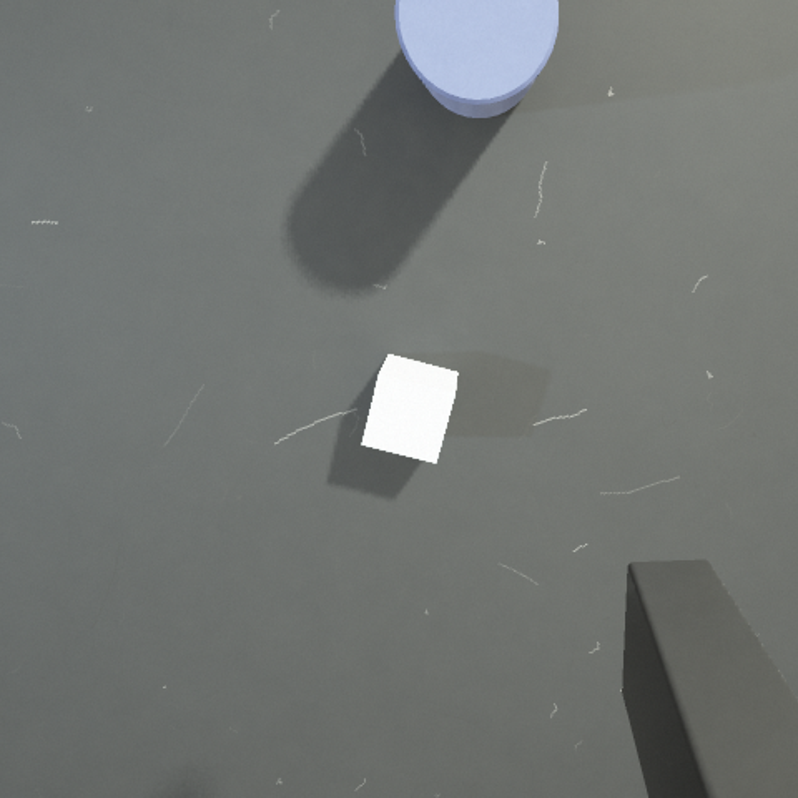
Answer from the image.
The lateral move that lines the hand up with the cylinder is 1 inch to the right.
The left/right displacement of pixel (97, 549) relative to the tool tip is 5 inches to the left.
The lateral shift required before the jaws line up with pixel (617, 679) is 3 inches to the right.
